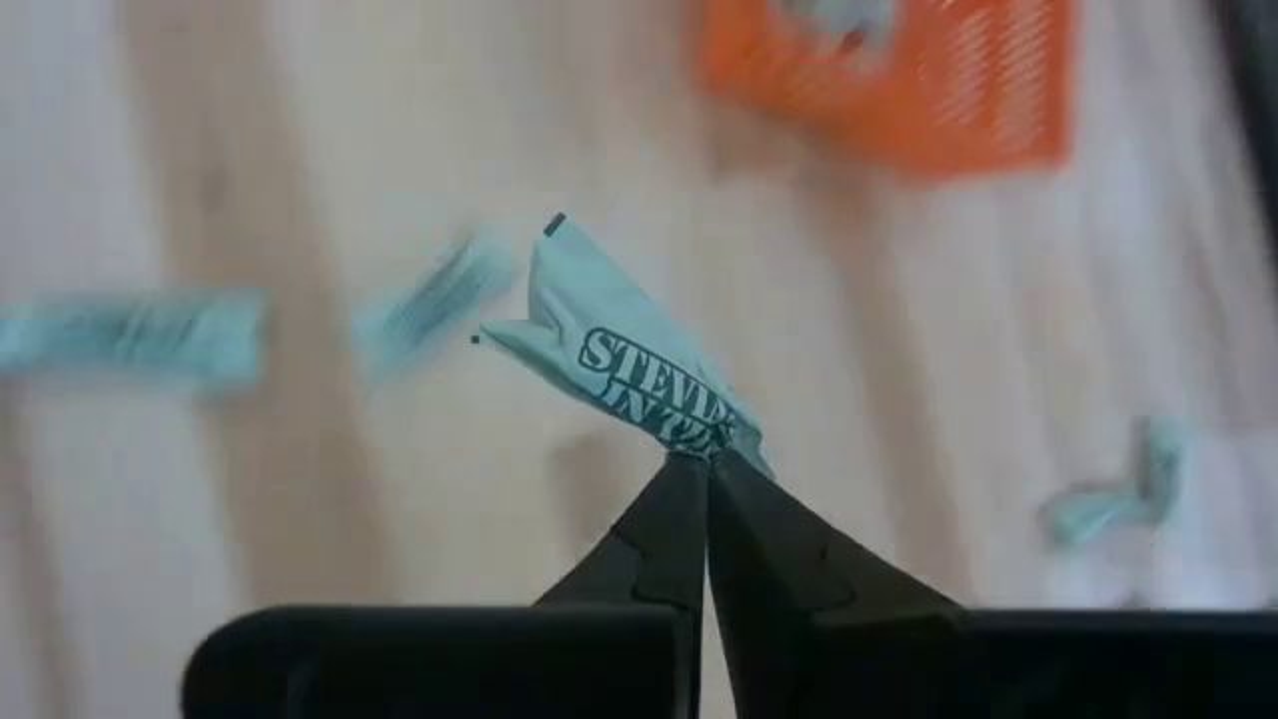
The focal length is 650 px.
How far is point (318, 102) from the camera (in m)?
0.195
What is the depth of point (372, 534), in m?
0.189
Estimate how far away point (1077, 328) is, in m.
0.328
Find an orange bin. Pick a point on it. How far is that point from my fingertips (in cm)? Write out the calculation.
Where the fingertips would meet: at (704, 476), depth: about 10.9 cm
Orange bin: at (973, 42), depth: about 29.0 cm
Forward = object depth - fingertip depth = 29.0 - 10.9 = 18.1 cm
Right of the fingertips: about 13.9 cm
Down from the fingertips: about -16.4 cm
Distance = sqrt(forward^2 + right^2 + down^2) = sqrt(18.1^2 + 13.9^2 + (-16.4)^2) = 28.1 cm
